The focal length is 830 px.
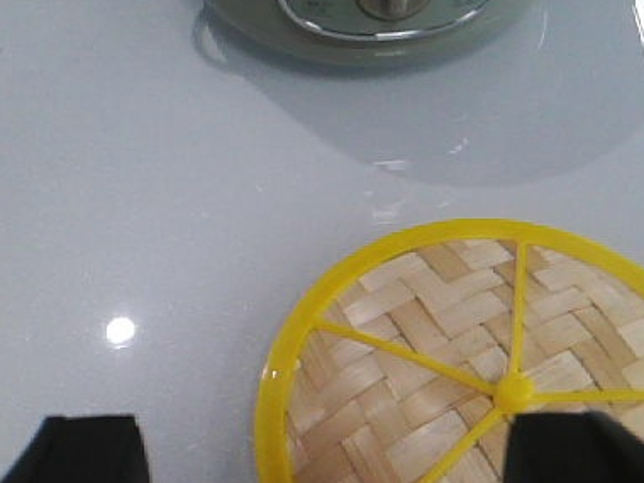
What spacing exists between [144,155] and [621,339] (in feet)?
0.910

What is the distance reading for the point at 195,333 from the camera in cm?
41.8

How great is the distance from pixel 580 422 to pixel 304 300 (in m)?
0.299

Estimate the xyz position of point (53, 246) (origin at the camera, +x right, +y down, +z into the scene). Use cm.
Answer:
(-14.5, 0.3, 45.0)

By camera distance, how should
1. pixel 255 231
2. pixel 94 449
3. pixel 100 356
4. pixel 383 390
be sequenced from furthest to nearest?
pixel 255 231, pixel 100 356, pixel 383 390, pixel 94 449

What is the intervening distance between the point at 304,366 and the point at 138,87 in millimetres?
230

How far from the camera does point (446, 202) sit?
1.521 feet

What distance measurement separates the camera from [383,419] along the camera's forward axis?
0.356 m

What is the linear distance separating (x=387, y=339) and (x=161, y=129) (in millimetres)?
204

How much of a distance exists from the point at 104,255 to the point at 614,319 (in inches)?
10.22

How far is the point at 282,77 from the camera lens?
0.521 meters

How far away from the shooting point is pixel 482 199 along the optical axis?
46.4 centimetres

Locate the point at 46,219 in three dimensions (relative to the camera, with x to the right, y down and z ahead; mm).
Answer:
(-152, -12, 460)

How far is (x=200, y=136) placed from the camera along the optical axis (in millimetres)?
494

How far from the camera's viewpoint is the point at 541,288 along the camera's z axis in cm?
39.6

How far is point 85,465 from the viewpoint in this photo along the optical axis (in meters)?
0.099

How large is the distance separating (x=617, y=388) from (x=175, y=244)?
0.762ft

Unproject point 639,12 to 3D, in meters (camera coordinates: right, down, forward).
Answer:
(0.204, -0.147, 0.548)

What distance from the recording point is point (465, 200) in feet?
1.523

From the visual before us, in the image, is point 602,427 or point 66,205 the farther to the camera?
point 66,205

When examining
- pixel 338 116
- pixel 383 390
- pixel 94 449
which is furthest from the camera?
pixel 338 116

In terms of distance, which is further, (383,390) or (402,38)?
(402,38)

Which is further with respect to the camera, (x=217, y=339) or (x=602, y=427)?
(x=217, y=339)
